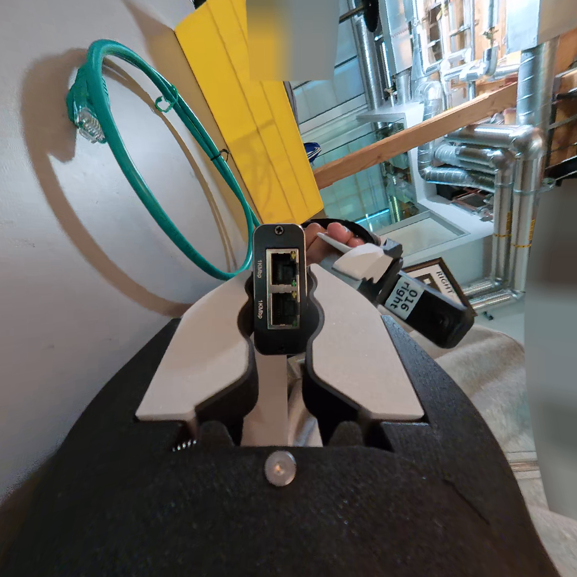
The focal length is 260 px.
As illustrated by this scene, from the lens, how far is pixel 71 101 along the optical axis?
0.115 meters

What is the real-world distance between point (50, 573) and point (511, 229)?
343.0cm

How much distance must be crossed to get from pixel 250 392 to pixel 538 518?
341 millimetres

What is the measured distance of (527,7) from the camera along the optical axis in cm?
182.5

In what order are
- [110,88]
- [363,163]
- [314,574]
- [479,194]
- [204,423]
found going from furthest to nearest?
[479,194] > [363,163] > [110,88] > [204,423] > [314,574]

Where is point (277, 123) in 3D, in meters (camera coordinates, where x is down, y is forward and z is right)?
(-0.225, 0.358, -0.016)

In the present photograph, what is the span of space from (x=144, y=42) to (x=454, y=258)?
11.706ft

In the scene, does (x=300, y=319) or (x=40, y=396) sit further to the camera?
(x=300, y=319)

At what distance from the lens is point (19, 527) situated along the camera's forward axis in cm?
6.0

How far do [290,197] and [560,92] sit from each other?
3310 millimetres

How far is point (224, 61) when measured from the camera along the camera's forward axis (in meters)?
0.326

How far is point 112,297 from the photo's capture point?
0.106 meters

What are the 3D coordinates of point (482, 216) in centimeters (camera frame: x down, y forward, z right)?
(-86.8, 323.1, 234.0)

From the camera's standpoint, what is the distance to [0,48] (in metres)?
0.095

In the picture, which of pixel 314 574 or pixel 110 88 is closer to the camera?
pixel 314 574

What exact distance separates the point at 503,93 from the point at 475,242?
1409 mm

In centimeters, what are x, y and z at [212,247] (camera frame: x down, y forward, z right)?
(-3.4, 21.6, -6.3)

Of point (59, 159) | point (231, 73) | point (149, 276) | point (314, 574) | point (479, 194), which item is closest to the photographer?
point (314, 574)

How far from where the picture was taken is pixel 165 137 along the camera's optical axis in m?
0.201

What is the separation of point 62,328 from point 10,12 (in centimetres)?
13.3

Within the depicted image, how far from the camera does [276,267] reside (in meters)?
0.108

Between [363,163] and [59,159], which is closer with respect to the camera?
[59,159]

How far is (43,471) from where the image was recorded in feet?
0.221
